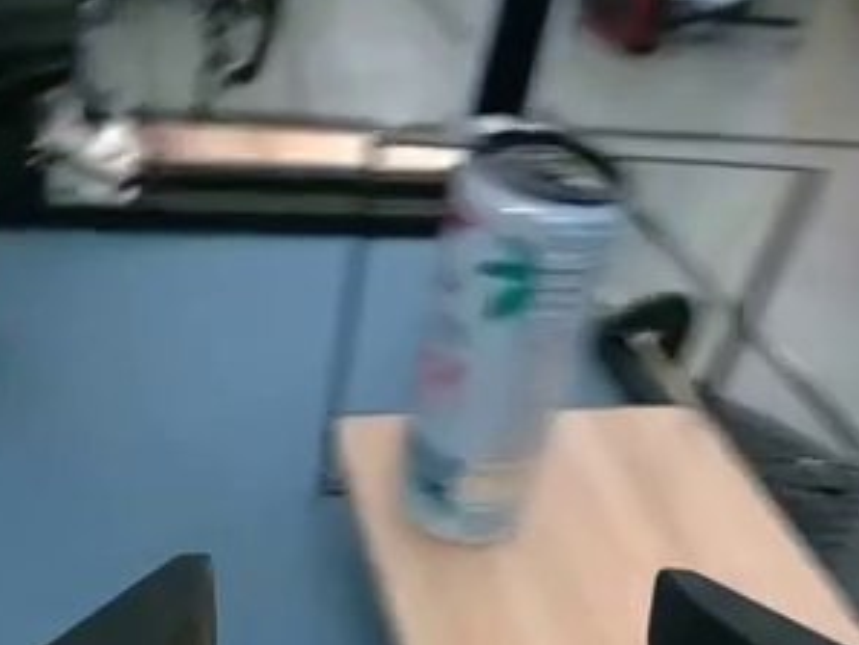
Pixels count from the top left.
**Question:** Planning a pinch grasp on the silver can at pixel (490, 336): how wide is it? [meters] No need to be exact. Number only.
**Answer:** 0.06

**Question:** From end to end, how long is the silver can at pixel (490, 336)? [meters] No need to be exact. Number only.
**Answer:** 0.16

